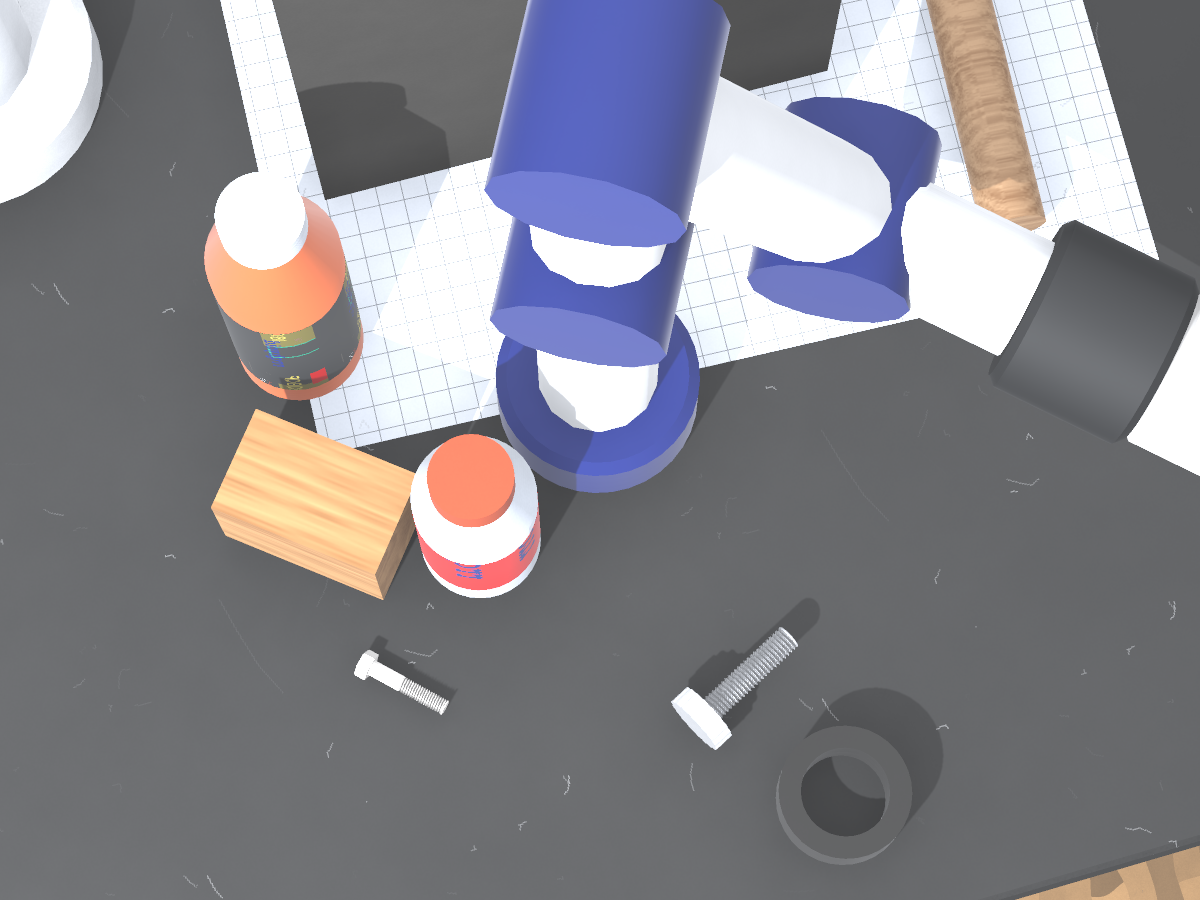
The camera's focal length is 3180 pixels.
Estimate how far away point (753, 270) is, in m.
1.09
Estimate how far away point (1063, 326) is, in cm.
107.3
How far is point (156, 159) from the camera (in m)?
1.22
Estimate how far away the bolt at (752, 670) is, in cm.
120.1
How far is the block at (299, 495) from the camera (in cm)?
118.0
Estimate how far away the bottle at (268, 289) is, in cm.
109.2
